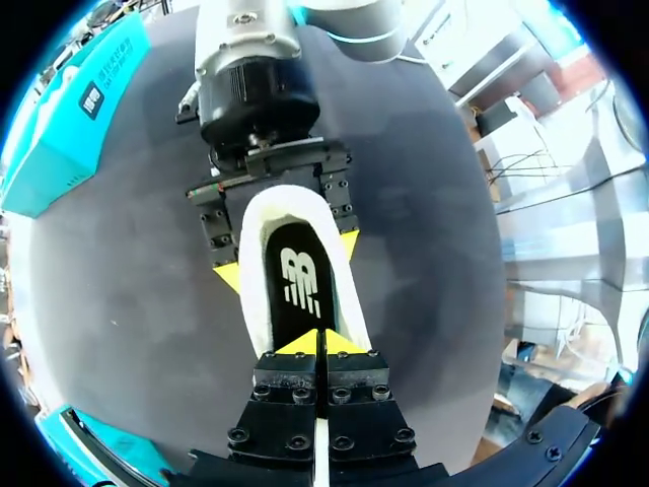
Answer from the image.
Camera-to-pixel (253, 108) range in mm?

79 mm

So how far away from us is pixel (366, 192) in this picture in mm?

238 mm

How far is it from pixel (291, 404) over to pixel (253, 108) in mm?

123 mm

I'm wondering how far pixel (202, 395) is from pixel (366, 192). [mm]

308 mm

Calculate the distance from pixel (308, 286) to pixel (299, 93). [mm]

140 mm

